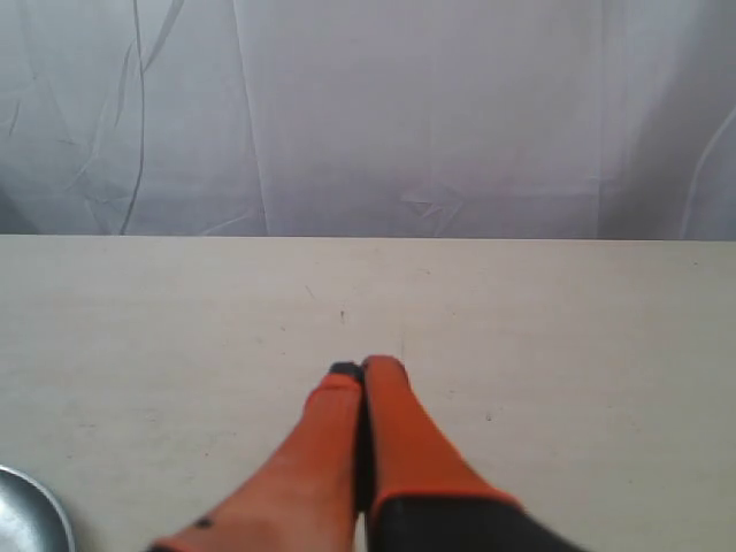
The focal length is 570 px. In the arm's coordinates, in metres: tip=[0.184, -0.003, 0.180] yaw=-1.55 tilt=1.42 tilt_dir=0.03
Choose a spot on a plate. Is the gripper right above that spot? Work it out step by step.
Plate: pixel (29, 519)
Spot straight below the gripper: below the picture
Gap right in the picture ≈ -0.209 m
Gap up in the picture ≈ 0.135 m
Picture right, in the arm's axes = (cos(yaw), sin(yaw)) = (cos(-1.55), sin(-1.55)) = (0.021, -1.000)
Picture up, in the arm's axes = (-sin(yaw), cos(yaw)) = (1.000, 0.021)
Move = gap right * picture right + gap up * picture up = -0.209 * (0.021, -1.000) + 0.135 * (1.000, 0.021) = (0.131, 0.212) m
New position = tip + move = (0.184, -0.003) + (0.131, 0.212) = (0.315, 0.209) m
Distance to move = sqrt(0.131^2 + 0.212^2) = 0.249 m
Lined up (within 0.02 m)? 0.249 >= 0.02, so no
